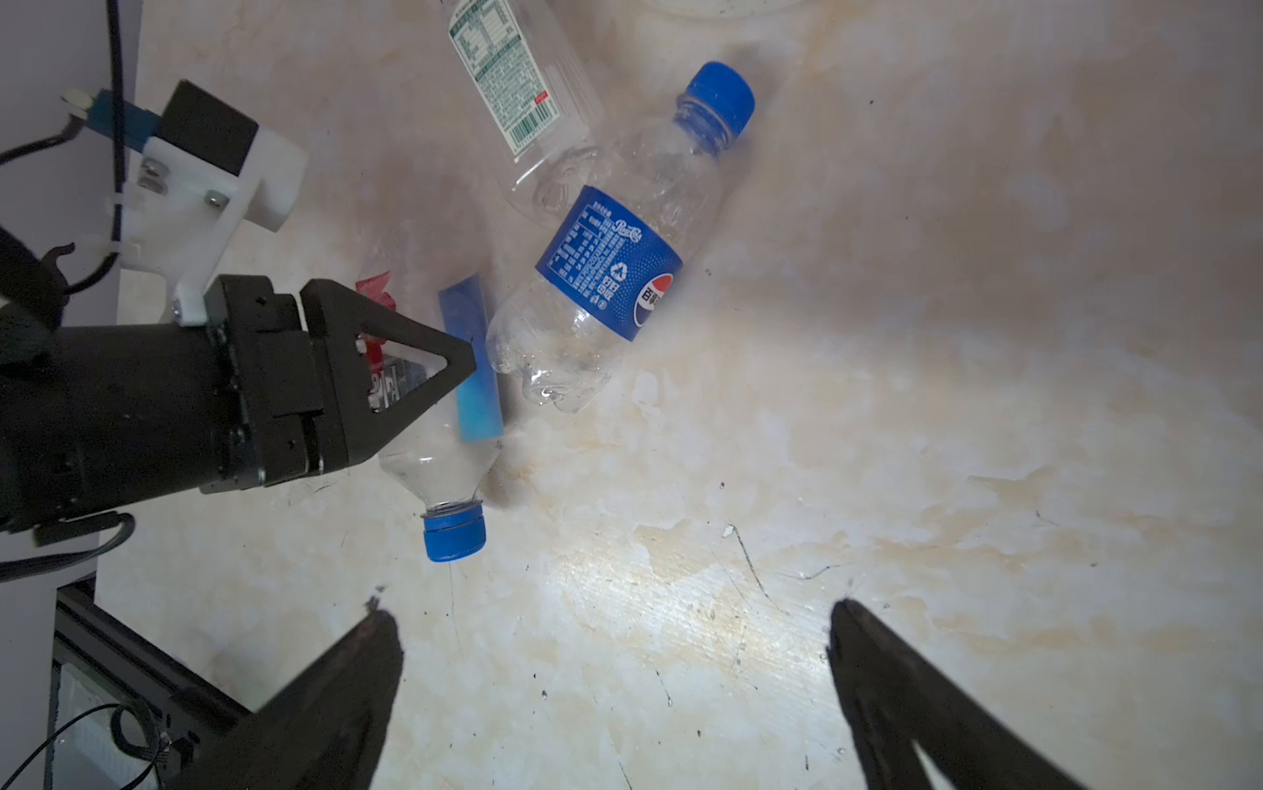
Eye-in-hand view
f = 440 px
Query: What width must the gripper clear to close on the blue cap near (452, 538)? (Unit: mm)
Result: around 30 mm
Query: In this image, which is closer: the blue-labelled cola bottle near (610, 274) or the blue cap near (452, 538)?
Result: the blue-labelled cola bottle
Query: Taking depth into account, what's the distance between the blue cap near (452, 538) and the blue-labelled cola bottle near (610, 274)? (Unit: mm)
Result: around 144 mm
